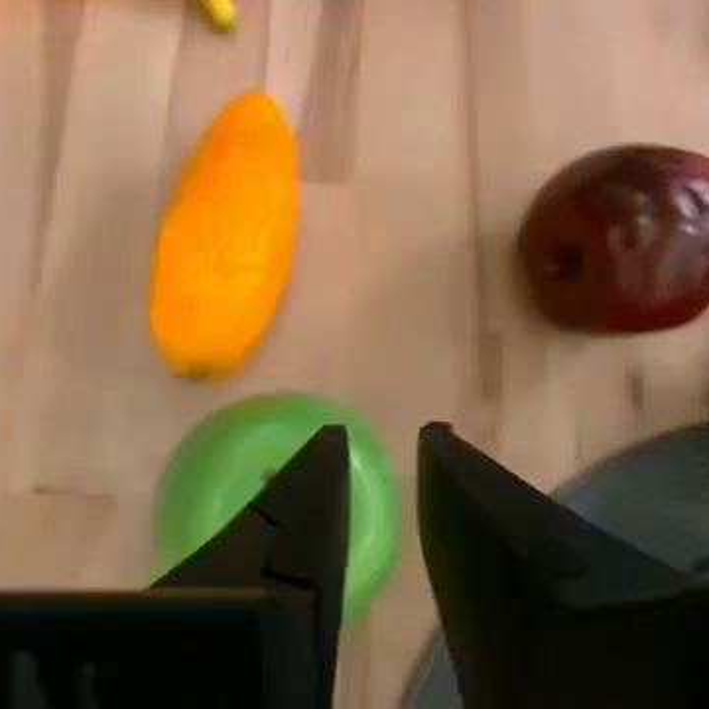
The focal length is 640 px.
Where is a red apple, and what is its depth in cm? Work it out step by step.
Position in the image: (635, 215)
Opposite edges: (631, 146), (631, 331)
Size in pixels = 331 - 146 = 185 px
Physical size ≈ 6.7 cm
Distance from the camera = focal length · physical size / size in pixels = 640 · 6.7 / 185 = 23.2 cm
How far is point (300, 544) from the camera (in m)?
0.07
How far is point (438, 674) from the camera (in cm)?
24.4
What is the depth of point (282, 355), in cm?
26.7
